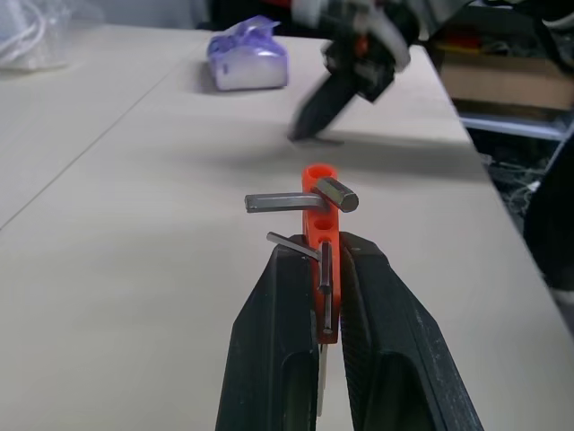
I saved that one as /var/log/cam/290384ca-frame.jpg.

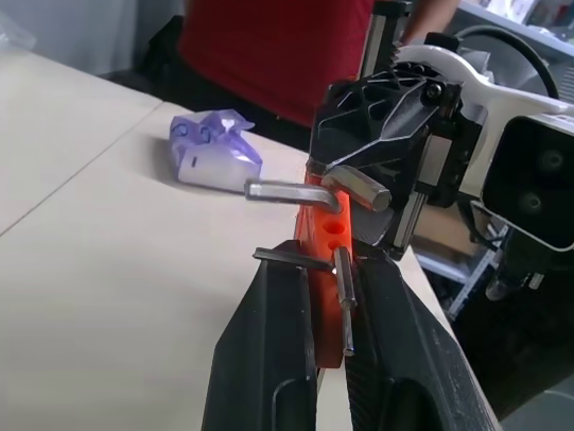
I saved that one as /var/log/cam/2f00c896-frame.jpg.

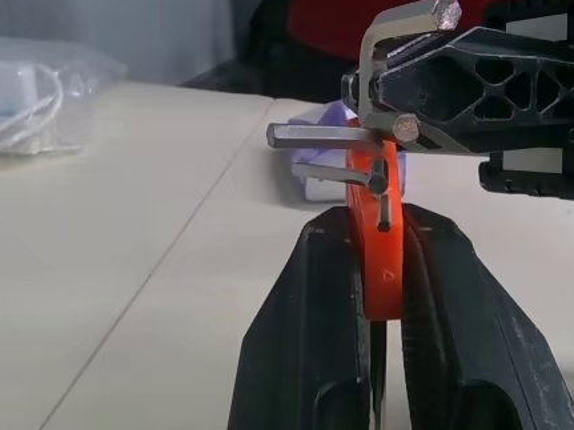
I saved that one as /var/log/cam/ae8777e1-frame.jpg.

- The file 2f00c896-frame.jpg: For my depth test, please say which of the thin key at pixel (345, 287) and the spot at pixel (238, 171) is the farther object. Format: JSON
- {"value": "spot at pixel (238, 171)"}
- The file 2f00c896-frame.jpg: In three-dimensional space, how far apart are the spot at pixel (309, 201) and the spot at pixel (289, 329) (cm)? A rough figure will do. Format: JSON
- {"value_cm": 3}
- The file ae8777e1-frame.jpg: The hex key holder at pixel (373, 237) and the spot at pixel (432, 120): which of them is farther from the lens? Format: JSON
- {"value": "spot at pixel (432, 120)"}
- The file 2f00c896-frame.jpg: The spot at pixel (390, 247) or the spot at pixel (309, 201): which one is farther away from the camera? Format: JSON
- {"value": "spot at pixel (390, 247)"}
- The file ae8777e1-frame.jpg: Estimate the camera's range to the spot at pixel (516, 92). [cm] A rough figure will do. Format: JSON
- {"value_cm": 12}
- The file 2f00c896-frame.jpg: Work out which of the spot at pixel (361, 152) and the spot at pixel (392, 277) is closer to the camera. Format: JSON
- {"value": "spot at pixel (392, 277)"}
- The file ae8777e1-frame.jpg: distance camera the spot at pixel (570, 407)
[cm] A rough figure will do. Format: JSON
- {"value_cm": 6}
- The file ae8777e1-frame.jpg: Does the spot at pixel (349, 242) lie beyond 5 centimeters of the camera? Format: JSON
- {"value": true}
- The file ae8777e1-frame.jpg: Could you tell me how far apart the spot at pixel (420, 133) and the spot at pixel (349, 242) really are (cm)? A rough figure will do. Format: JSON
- {"value_cm": 4}
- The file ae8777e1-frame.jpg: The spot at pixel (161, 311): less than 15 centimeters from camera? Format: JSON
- {"value": false}
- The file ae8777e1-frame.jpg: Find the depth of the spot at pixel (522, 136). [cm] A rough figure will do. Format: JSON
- {"value_cm": 13}
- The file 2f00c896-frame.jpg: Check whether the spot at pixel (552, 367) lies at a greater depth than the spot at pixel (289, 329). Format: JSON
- {"value": true}
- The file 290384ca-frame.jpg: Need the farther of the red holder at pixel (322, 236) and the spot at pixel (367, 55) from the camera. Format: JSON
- {"value": "spot at pixel (367, 55)"}
